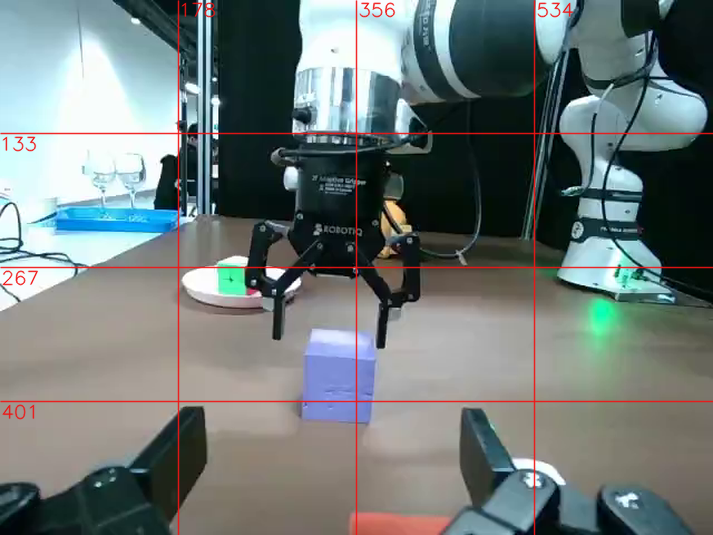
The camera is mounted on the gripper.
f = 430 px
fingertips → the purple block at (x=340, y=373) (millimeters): 203
